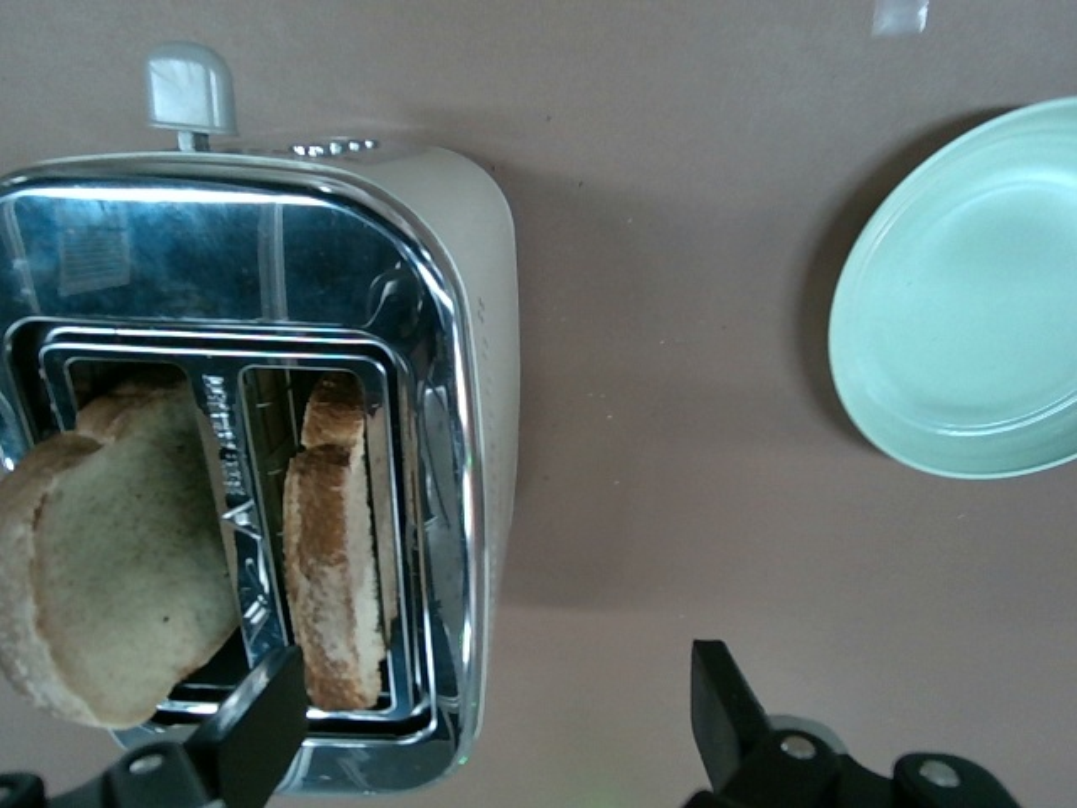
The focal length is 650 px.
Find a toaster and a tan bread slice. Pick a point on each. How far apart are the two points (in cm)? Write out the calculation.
Toaster: pixel (256, 270), depth ≈ 17.5 cm
Tan bread slice: pixel (118, 605), depth ≈ 19.7 cm
Offset across the image ≈ 11.0 cm
Depth offset = 19.7 - 17.5 = 2.2 cm
Total distance = sqrt(offset across the image^2 + depth offset^2) = sqrt(11.0^2 + 2.2^2) = 11.2 cm
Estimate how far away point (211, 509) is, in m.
0.232
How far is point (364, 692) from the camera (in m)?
0.198
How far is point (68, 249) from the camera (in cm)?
17.5
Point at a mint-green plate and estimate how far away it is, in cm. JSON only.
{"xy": [954, 298], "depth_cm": 34.9}
